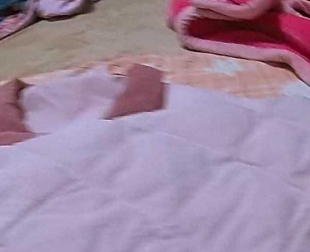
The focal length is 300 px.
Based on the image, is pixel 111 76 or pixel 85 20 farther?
pixel 85 20

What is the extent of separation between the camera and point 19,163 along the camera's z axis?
0.225 m

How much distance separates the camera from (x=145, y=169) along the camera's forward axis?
20.6 cm

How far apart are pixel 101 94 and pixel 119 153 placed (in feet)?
0.521

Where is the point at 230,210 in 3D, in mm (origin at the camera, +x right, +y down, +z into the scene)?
(49, 51, 177)

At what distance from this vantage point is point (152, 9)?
2.683ft

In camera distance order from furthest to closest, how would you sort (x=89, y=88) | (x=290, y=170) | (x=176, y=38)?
1. (x=176, y=38)
2. (x=89, y=88)
3. (x=290, y=170)

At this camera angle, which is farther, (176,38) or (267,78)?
(176,38)

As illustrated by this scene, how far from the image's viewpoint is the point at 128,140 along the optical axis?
0.767 ft

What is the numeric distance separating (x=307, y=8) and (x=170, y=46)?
28.4 cm

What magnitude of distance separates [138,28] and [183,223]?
58.3cm

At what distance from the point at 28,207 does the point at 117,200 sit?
0.063m

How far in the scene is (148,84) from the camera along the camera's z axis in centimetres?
34.0

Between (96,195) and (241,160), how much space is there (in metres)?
0.106

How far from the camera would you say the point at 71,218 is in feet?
0.573

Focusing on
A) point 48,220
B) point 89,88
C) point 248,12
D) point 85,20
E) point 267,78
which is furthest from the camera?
point 85,20

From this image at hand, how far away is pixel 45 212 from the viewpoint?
0.592 feet

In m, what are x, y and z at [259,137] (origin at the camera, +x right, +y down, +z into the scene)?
(0.084, 0.006, 0.227)

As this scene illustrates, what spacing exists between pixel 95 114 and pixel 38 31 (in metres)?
0.618

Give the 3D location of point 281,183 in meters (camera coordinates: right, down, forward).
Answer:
(0.088, 0.036, 0.189)

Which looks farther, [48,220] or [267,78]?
[267,78]

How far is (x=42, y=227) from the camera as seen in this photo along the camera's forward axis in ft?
0.560

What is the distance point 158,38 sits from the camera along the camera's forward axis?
1.989 feet
